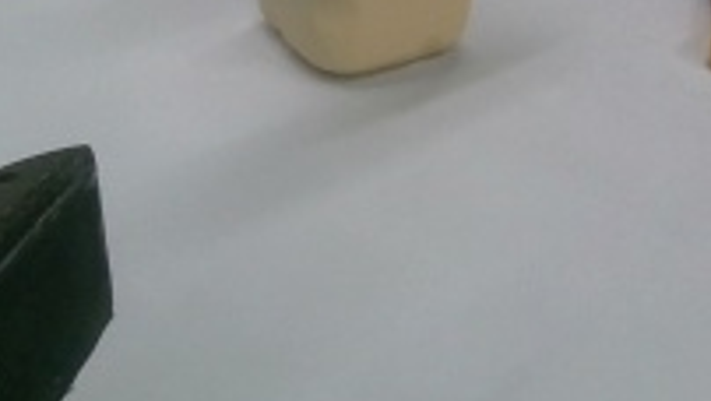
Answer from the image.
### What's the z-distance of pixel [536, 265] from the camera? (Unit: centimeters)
25.0 cm

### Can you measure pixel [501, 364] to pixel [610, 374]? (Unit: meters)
0.031 m

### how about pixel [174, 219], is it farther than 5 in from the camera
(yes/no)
Yes

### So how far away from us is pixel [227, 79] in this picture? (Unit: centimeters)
33.0 cm

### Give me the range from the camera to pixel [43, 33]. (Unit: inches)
13.9 in

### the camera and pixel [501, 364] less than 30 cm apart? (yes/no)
Yes

